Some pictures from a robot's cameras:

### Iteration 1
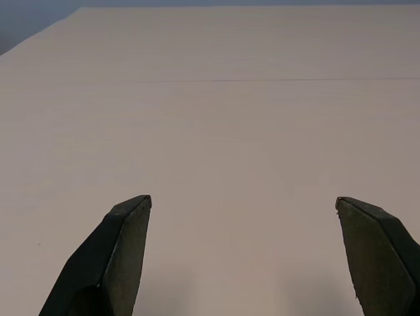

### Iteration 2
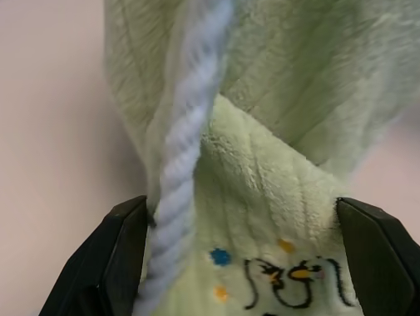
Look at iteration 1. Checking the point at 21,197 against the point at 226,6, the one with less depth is the point at 21,197.
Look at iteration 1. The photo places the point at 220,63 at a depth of 48.9 centimetres.
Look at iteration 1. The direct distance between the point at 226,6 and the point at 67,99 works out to 67.5 centimetres.
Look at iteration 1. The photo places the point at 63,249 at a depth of 19.5 centimetres.
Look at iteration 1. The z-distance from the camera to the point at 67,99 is 38.6 centimetres.
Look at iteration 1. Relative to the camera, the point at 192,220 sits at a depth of 21.2 centimetres.
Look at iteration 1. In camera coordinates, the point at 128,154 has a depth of 28.4 centimetres.
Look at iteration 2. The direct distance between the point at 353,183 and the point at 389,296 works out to 16.4 centimetres.
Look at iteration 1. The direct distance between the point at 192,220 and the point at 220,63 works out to 33.0 centimetres.
